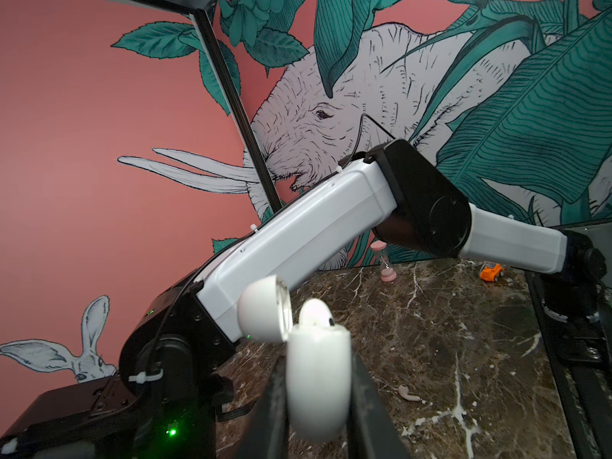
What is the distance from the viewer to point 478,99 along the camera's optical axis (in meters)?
0.591

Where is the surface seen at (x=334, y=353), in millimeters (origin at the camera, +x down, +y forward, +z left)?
(34, 76, -8)

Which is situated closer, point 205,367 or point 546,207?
point 205,367

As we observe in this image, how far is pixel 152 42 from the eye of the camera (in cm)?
77.6

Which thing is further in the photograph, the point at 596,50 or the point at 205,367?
the point at 596,50

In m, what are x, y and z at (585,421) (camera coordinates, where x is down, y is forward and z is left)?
(0.206, 0.289, -0.322)

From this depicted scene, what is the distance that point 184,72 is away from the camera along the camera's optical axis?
33.15 inches

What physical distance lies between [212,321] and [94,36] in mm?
849

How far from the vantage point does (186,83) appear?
839mm

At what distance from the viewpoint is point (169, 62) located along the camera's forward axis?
808mm

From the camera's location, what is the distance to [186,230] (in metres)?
0.766

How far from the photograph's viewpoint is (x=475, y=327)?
0.456m

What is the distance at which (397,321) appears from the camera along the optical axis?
1.819 ft

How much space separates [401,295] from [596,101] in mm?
553

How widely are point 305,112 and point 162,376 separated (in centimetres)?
80.4

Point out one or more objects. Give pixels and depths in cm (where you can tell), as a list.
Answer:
- loose earbud (402, 391): 40.6 cm
- charging case (318, 381): 7.3 cm
- seated earbud (314, 314)

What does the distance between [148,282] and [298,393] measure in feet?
2.365

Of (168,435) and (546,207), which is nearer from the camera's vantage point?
(168,435)
